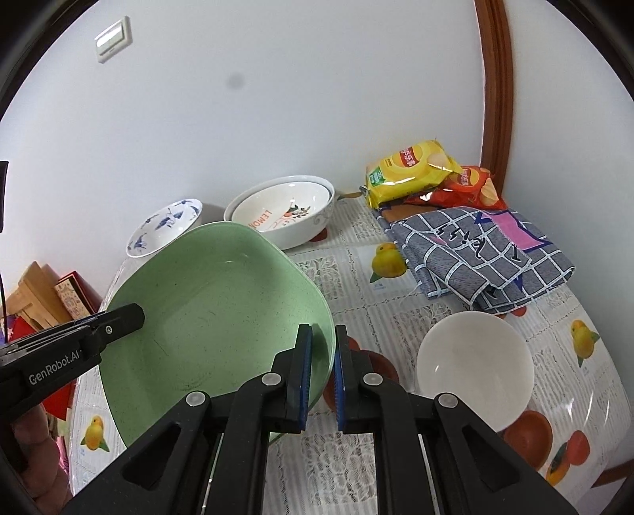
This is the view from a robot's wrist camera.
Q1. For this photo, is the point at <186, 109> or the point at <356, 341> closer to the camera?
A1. The point at <356, 341>

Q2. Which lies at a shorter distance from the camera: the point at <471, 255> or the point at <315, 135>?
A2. The point at <471, 255>

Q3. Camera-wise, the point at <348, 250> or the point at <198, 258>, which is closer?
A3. The point at <198, 258>

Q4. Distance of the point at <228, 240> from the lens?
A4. About 0.159 m

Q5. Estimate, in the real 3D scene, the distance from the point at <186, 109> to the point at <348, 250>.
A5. About 0.413 m

